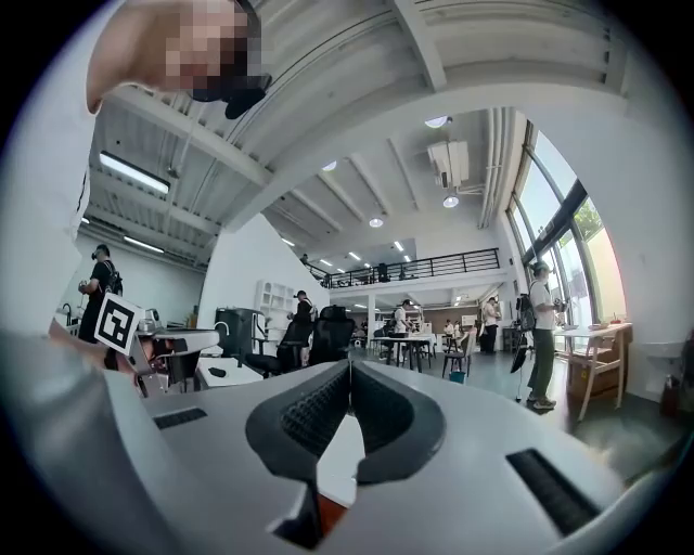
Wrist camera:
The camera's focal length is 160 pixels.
depth at point <503, 282> = 341 cm.
depth at point <344, 211> = 510 cm.
depth at point <214, 294> = 176 cm.
depth at point <412, 255> = 510 cm.
depth at point <329, 267> = 621 cm.
